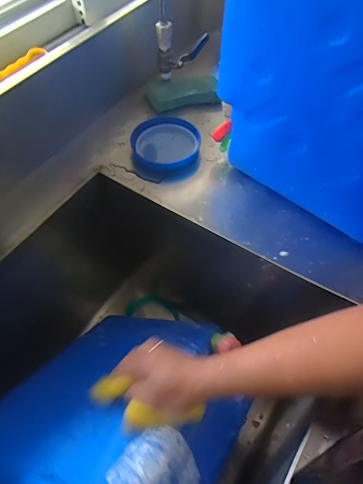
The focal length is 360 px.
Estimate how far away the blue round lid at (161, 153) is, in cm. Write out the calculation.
Opposite edges: (130, 145), (200, 145)
Physical size ≈ 12.2 cm
Size in the image = 200 − 130 = 70 px
Distance = focal length × physical size ÷ size in the image = 360 × 12.2 ÷ 70 = 62.7 cm
